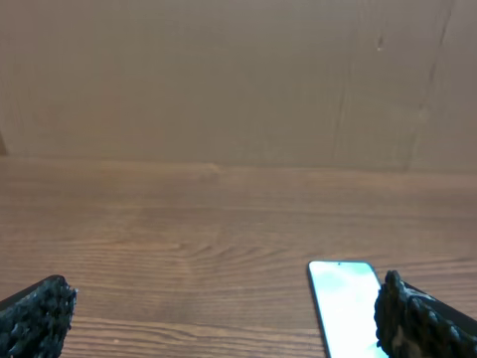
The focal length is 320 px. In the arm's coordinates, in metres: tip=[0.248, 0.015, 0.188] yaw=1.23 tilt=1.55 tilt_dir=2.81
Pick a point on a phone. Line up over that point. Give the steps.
Phone: at (346, 286)
Going straight down, the gripper lands: below the picture
Gap right in the picture ≈ 0.133 m
Gap up in the picture ≈ 0.191 m
Picture right, in the arm's axes = (cos(yaw), sin(yaw)) = (cos(1.23), sin(1.23)) = (0.334, 0.942)
Picture up, in the arm's axes = (-sin(yaw), cos(yaw)) = (-0.942, 0.334)
Move = gap right × picture right + gap up × picture up = 0.133 × (0.334, 0.942) + 0.191 × (-0.942, 0.334) = (-0.136, 0.189) m
Target = tip + move = (0.248, 0.015) + (-0.136, 0.189) = (0.112, 0.204) m
Length of the move = √((-0.136)² + 0.189²) = 0.233 m
Already lined up (within 0.02 m)? 0.233 ≥ 0.02, so no
